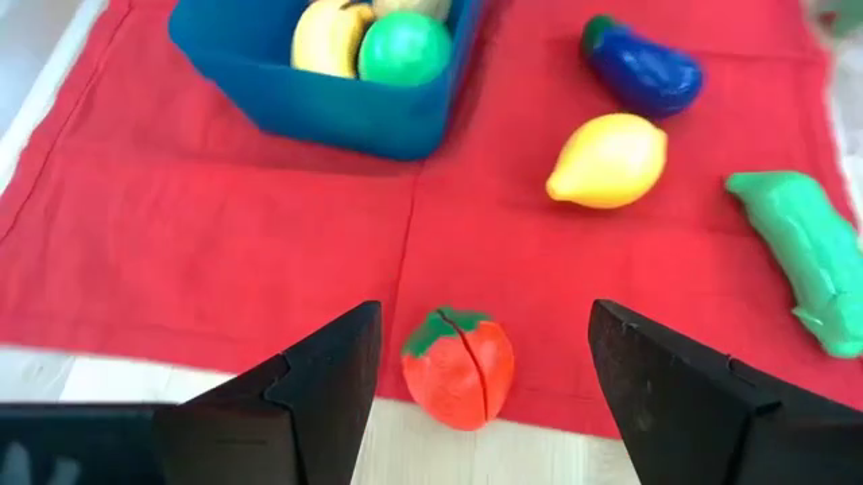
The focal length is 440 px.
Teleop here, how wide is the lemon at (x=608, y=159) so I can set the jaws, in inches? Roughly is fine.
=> ~2 inches
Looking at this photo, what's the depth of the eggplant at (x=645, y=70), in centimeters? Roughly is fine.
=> ~22 centimeters
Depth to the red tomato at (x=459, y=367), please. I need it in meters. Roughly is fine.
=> ~0.15 meters
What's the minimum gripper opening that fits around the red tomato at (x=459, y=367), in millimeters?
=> ~41 millimeters
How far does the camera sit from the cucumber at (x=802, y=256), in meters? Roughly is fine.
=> ~0.19 meters
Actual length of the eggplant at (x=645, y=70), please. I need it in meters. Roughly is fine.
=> ~0.07 meters
